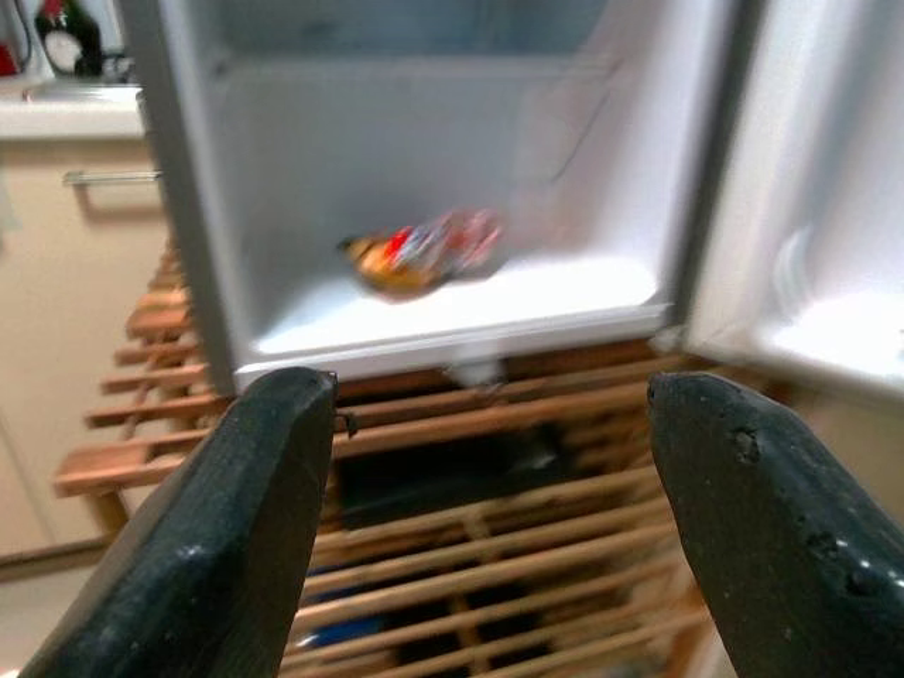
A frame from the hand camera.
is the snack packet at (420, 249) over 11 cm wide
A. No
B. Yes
A
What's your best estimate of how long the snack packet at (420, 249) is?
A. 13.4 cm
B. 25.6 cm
A
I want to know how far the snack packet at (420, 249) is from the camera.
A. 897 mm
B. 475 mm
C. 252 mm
B
